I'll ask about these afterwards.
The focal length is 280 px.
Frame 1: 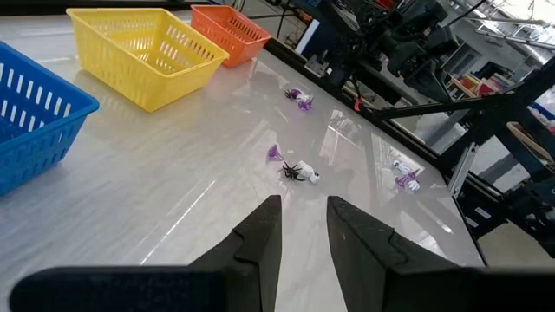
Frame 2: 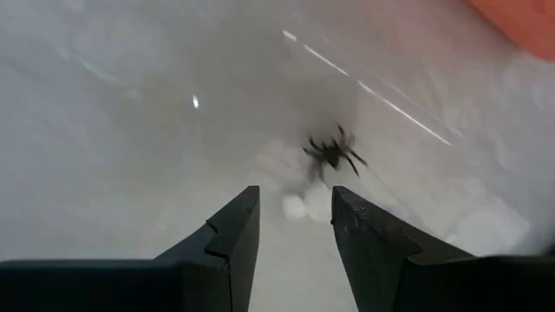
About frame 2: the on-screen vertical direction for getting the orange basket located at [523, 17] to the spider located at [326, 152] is down
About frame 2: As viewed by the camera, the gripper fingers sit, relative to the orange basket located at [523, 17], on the left.
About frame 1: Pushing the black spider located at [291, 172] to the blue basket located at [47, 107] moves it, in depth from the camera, closer
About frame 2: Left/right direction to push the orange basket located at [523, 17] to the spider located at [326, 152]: left.
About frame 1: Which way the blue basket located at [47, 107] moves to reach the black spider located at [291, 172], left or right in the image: right.
